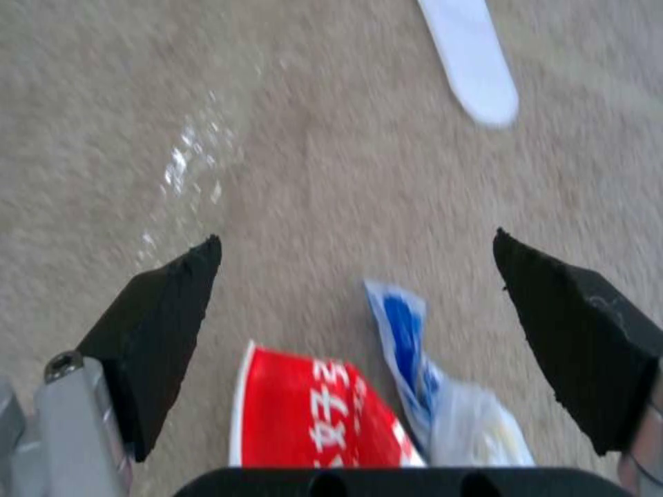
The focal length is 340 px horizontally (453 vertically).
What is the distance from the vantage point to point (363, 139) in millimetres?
271

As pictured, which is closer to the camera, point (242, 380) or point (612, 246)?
point (242, 380)

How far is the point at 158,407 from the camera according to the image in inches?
3.24

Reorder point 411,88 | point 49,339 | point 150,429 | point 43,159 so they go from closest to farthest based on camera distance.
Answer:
point 150,429 < point 49,339 < point 43,159 < point 411,88

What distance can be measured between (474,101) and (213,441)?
0.308 metres

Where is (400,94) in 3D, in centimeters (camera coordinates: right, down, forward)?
(6.1, -10.3, 29.9)

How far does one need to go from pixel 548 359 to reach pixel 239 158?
200mm

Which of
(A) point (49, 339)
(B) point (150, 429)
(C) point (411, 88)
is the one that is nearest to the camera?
(B) point (150, 429)

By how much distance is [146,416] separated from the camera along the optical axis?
3.04 inches

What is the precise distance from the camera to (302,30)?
0.956 ft

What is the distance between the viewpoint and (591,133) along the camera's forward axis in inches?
14.50

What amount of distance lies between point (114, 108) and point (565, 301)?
25.6 cm

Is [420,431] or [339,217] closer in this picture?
[420,431]

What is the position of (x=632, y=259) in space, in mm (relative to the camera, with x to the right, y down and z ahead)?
(287, 8, 319)

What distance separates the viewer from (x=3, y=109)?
19.9cm

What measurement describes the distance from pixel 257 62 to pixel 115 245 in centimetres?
14.8

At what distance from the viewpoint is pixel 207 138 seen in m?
0.231

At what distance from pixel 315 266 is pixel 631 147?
40.0 centimetres

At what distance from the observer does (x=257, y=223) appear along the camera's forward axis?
222 mm

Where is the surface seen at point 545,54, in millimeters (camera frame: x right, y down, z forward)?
(253, -172, 394)

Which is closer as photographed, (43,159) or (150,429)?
(150,429)

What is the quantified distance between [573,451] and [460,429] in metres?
0.132

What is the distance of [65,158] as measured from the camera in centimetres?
20.0
